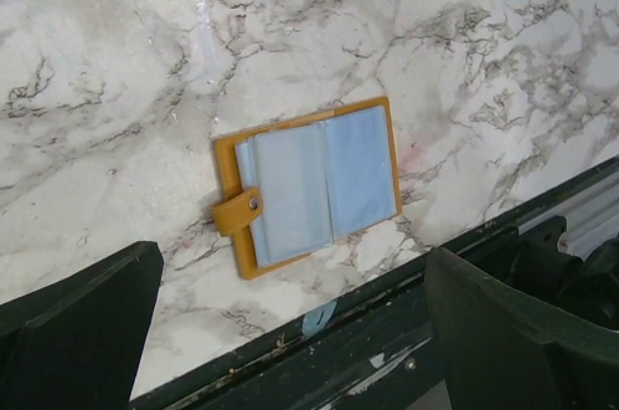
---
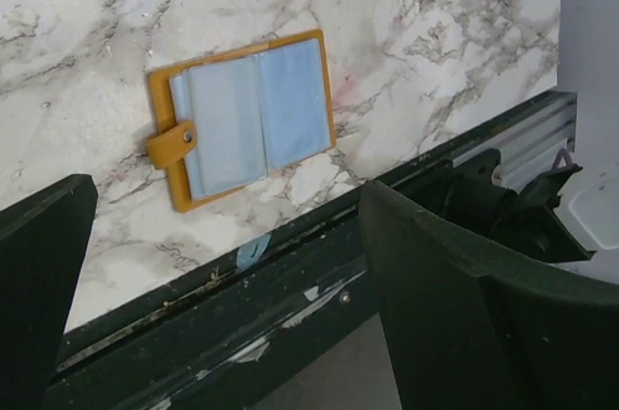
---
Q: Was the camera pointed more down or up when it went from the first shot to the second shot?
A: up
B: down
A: B
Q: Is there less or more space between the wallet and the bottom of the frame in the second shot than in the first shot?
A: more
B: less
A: A
